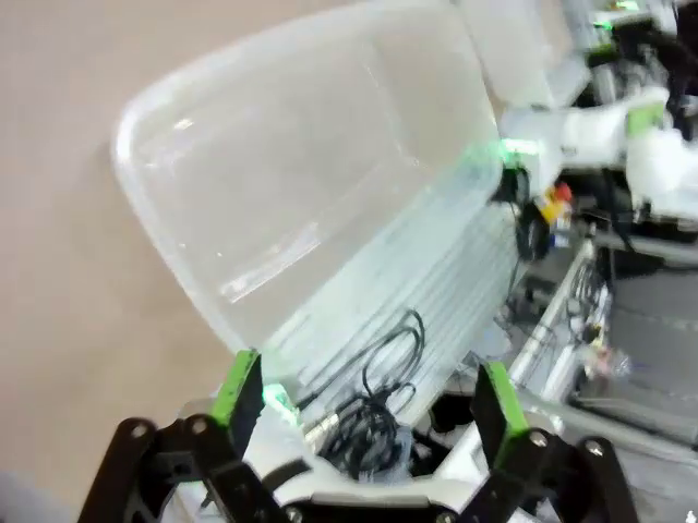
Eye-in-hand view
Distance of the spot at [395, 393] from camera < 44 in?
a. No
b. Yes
b

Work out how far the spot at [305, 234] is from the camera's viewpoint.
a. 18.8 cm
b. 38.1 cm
b

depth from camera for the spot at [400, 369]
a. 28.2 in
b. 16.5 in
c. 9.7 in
a

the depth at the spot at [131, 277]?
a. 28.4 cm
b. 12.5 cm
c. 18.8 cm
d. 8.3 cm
a

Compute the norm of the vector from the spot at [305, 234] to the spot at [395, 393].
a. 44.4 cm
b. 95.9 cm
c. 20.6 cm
a

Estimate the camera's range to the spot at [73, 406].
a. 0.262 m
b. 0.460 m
a

